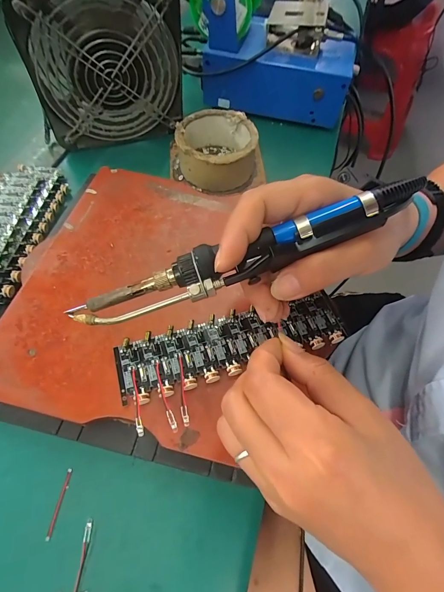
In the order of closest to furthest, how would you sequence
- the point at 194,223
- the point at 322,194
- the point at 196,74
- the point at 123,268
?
the point at 322,194
the point at 123,268
the point at 194,223
the point at 196,74

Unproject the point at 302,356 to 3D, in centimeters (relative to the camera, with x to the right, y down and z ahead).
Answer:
(4.5, 3.3, 17.9)

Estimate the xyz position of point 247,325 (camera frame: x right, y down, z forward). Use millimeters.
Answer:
(19, 22, 239)

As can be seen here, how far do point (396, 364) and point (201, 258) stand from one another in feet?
0.793

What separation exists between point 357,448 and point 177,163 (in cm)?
34.8

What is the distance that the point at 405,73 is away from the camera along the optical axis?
50.11 inches

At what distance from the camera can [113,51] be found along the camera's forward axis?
0.312 metres

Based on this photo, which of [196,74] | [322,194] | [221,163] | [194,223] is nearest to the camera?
[322,194]

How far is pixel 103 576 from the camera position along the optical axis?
196 mm

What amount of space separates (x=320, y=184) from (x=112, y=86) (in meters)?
0.278

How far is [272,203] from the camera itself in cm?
17.5

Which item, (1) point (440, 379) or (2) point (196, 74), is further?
(2) point (196, 74)

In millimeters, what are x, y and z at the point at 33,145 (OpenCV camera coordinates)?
(-224, -179, 386)

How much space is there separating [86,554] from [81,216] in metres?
0.252

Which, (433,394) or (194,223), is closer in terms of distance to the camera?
(433,394)

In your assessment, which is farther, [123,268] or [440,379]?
[123,268]

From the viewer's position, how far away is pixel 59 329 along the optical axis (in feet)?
0.769

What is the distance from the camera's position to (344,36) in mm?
385

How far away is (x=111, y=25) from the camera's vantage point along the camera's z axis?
0.296 meters

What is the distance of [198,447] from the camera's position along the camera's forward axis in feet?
0.658

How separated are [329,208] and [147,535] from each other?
23.2 centimetres

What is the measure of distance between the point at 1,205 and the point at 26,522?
0.264 metres

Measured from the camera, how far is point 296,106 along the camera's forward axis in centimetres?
41.5
